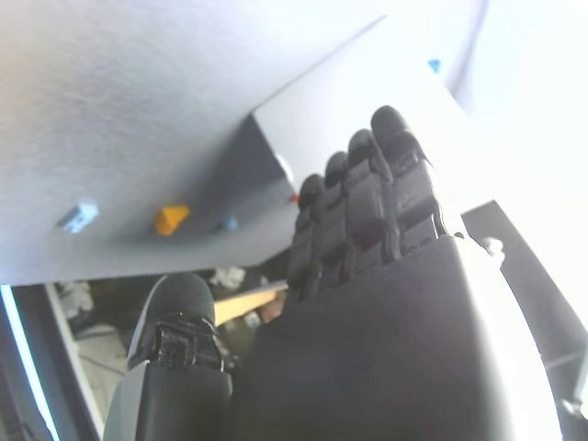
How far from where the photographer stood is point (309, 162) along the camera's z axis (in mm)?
255

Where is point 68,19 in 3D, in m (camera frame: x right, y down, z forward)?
(-0.120, -0.105, 0.143)

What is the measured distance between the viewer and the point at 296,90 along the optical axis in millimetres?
264

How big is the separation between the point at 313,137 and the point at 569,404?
0.582 m

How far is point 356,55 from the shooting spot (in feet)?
0.824

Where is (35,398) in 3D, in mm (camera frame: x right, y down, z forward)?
(-444, 261, 467)

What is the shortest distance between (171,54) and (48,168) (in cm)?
12.8

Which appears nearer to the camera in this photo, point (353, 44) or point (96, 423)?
point (353, 44)

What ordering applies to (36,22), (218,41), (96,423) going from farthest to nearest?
(96,423)
(218,41)
(36,22)

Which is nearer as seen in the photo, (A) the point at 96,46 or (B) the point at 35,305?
(A) the point at 96,46

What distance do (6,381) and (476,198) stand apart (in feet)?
2.227

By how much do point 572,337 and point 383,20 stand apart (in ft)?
1.947

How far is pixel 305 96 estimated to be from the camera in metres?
0.261

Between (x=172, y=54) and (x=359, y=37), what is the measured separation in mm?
151

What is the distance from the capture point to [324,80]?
10.13 inches

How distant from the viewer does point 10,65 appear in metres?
0.148

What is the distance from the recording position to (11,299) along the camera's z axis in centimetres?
51.5

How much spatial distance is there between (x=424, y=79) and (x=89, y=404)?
0.716 m

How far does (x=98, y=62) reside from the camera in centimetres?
16.9

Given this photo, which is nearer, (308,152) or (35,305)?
(308,152)

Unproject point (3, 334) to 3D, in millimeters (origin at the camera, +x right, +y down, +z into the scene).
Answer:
(-506, 163, 476)

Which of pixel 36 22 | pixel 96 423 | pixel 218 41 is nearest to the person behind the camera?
pixel 36 22

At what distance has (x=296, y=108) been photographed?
26.2 cm
